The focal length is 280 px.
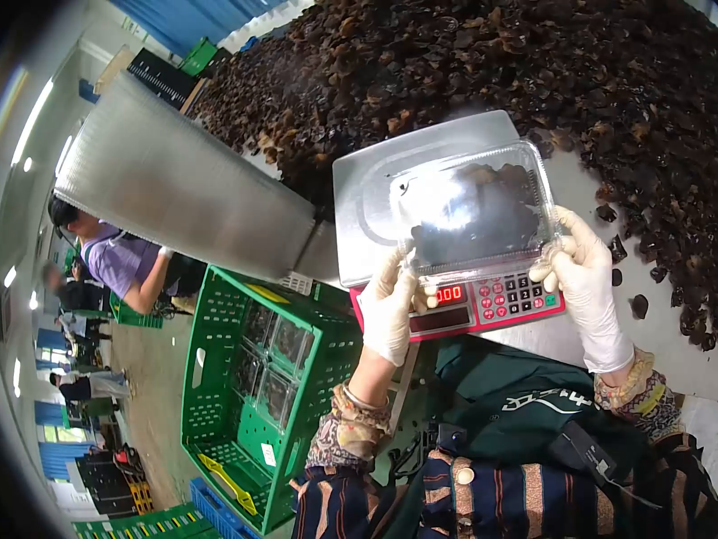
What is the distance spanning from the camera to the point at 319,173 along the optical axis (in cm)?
53.7

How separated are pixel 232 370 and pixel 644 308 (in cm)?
98.5

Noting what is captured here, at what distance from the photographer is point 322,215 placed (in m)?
0.555

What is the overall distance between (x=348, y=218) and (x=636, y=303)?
47.0 centimetres

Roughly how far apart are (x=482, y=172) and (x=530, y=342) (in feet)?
0.845

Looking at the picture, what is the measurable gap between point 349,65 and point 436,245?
0.362 meters

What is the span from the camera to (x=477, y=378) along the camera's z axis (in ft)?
1.287

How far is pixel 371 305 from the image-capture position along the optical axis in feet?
0.926

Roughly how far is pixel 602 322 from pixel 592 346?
0.027 m

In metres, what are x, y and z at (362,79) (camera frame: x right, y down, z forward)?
(-0.004, -0.346, 0.418)

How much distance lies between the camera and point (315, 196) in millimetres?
558

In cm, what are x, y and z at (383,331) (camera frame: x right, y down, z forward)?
(2.4, 6.2, 27.3)

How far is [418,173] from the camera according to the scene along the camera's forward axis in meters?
0.283

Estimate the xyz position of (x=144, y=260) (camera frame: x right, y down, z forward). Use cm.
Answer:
(-75.0, -3.4, 74.1)

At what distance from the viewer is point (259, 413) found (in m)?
0.714

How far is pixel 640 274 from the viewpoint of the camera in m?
0.264

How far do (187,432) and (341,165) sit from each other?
33.74 inches

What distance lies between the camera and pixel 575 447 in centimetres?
12.6
